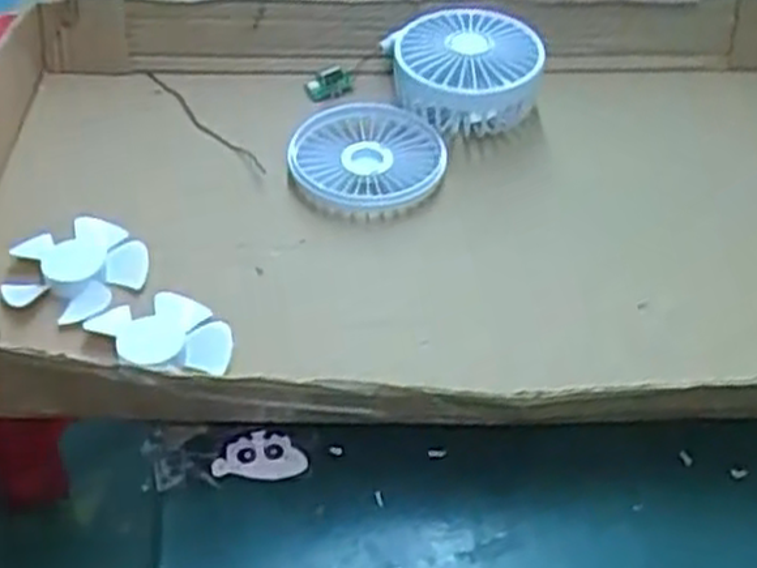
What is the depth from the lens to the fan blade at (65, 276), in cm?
50.9
